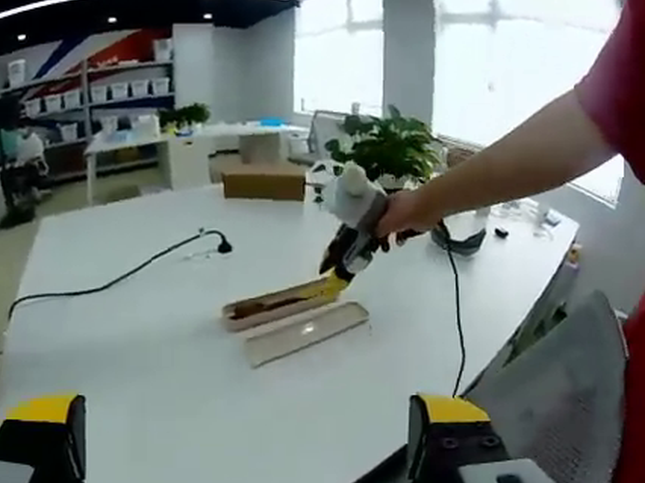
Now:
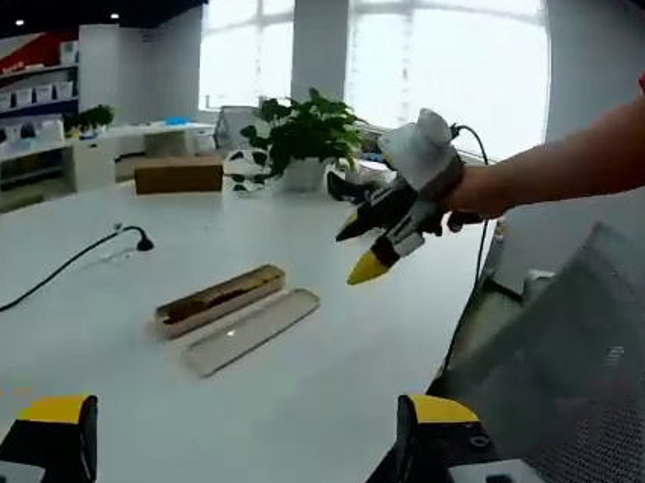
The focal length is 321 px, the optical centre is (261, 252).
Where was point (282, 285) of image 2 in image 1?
[337, 297]
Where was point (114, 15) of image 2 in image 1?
[207, 15]
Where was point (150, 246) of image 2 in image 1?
[229, 249]
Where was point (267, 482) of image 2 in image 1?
[279, 458]
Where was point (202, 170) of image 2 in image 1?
[286, 179]
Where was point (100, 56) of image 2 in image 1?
[195, 55]
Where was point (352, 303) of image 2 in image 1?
[403, 319]
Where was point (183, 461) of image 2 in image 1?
[219, 429]
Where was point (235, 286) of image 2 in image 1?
[295, 294]
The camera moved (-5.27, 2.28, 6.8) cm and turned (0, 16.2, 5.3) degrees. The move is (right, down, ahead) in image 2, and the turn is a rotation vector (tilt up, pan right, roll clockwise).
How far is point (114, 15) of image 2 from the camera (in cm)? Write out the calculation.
In image 1: (207, 15)
Lens distortion: too large to triangulate
Depth ≈ 446.2 cm
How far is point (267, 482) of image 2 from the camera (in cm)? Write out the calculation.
In image 1: (279, 458)
Lens distortion: too large to triangulate
Depth ≈ 25.1 cm
